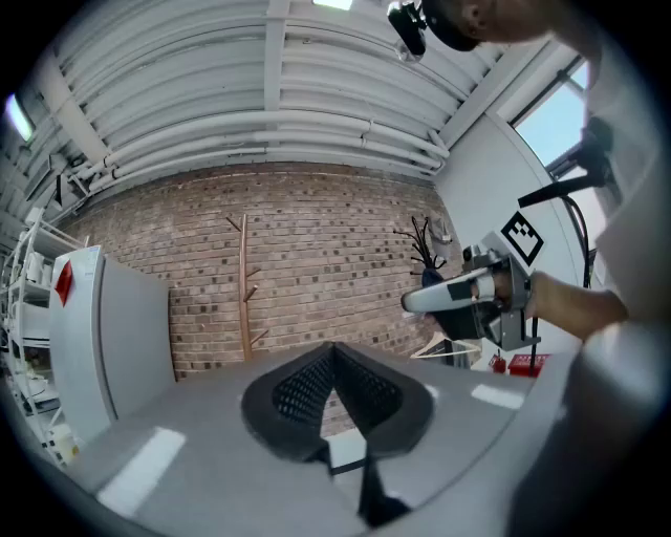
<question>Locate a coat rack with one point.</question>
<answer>(243,283)</answer>
